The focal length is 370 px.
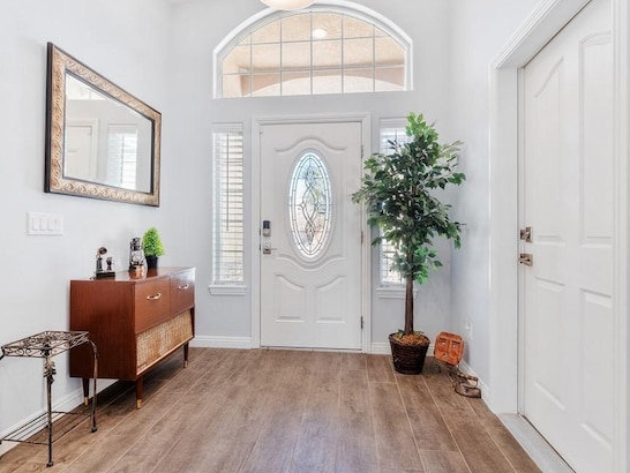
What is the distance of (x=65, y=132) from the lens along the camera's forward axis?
6.94 ft

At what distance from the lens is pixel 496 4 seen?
229 cm

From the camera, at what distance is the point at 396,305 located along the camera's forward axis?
3.31 m

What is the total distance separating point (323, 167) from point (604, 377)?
97.3 inches

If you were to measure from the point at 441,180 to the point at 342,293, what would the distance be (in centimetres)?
128

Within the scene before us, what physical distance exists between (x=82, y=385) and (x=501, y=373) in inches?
102

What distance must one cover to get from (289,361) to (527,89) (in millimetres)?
2526

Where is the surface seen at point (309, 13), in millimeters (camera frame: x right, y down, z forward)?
(-55, -2110, 3567)

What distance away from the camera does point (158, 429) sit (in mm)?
1951

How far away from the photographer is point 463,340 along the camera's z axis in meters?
2.80

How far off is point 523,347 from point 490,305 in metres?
0.29

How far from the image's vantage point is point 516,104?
2232 millimetres

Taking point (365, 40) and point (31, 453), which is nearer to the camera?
point (31, 453)

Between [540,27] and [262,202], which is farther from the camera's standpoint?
[262,202]

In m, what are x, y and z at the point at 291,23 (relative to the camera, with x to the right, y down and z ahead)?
(-0.23, -2.02, 3.58)

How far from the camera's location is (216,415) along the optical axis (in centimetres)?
211

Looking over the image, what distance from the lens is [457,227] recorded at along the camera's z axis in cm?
276

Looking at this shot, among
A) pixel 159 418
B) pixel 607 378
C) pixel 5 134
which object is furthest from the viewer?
pixel 159 418

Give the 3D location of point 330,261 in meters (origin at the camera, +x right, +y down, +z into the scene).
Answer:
(0.14, 0.23, 3.35)

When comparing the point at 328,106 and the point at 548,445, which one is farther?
the point at 328,106

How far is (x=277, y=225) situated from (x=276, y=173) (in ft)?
1.57

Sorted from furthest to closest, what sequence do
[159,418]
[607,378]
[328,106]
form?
[328,106] > [159,418] > [607,378]

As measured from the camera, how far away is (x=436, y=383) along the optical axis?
2653 millimetres
